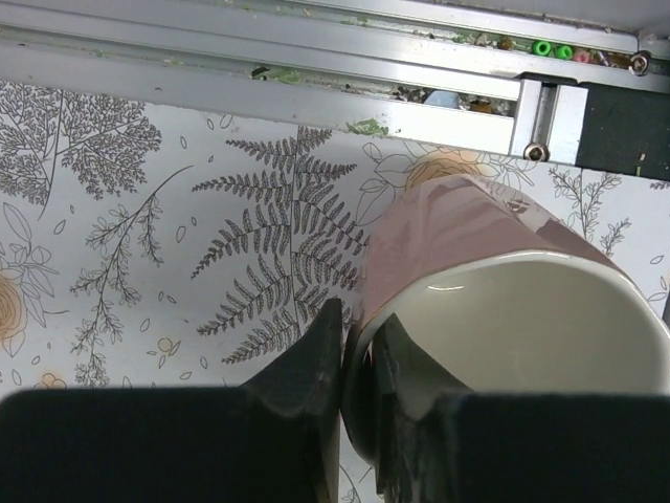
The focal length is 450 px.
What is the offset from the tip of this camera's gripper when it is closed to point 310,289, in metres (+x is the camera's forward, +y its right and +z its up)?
(0.079, -0.020, 0.001)

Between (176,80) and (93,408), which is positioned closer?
(93,408)

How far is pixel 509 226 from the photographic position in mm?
128

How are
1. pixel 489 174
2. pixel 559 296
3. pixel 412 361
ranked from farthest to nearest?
pixel 489 174 → pixel 559 296 → pixel 412 361

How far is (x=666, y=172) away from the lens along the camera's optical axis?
0.225 m

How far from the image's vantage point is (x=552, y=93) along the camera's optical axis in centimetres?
22.5

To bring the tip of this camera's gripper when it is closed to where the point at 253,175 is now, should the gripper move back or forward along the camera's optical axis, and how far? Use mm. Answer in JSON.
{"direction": "forward", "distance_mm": 70}

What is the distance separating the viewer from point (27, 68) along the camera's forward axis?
0.225 m

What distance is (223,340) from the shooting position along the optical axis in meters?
0.234

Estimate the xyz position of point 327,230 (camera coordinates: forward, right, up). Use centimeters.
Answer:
(22.2, -0.3, 1.0)

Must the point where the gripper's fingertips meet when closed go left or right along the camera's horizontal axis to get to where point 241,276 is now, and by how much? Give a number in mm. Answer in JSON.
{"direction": "left", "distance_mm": 54}

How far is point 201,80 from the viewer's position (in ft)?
0.737

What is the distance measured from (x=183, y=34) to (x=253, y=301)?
0.443 feet

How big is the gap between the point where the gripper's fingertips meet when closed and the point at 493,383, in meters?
0.059

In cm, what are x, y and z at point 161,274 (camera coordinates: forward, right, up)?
(23.0, -8.6, -1.1)

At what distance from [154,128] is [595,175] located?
211 millimetres

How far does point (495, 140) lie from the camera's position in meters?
0.225

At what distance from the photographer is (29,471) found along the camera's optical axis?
0.103 ft

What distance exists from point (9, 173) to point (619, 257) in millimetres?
300

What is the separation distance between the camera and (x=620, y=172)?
0.226m

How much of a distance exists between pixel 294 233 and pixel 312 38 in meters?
0.099

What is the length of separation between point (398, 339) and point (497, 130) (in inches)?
6.24

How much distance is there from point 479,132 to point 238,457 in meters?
0.217

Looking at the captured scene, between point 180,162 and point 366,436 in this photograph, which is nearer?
point 366,436

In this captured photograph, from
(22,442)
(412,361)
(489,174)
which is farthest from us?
(489,174)

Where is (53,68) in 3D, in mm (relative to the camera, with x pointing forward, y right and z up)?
(225, -135, 88)
